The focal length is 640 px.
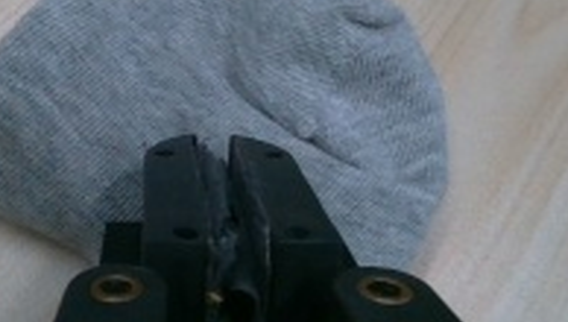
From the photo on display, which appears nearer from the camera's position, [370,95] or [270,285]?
[270,285]

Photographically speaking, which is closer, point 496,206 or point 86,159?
point 86,159

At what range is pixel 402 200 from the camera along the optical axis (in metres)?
0.10

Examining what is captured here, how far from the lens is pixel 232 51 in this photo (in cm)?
10.0

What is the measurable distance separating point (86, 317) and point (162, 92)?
0.04 metres

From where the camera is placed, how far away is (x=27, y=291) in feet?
0.34

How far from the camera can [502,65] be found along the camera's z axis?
0.15m

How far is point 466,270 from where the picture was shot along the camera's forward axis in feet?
0.42

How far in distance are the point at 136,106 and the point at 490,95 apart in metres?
0.09

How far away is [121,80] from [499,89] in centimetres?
9.2

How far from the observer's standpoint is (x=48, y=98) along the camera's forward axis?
0.279 feet

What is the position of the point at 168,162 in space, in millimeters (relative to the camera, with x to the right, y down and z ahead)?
(-16, 0, 86)

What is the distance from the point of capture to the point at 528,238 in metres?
0.14

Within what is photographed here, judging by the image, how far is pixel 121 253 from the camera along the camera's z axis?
0.07 metres

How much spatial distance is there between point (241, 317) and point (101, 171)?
0.03 meters

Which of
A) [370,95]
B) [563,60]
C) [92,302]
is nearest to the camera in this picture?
[92,302]

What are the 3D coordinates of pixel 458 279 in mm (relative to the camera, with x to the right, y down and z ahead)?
(32, 22, 127)

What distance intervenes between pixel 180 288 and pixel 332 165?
37mm

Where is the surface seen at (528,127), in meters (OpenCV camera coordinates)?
(0.051, -0.007, 0.148)

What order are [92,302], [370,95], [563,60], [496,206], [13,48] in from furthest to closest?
1. [563,60]
2. [496,206]
3. [370,95]
4. [13,48]
5. [92,302]

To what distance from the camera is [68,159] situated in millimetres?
86

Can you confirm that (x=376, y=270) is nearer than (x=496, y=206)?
Yes

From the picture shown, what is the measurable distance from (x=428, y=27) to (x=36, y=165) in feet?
0.33
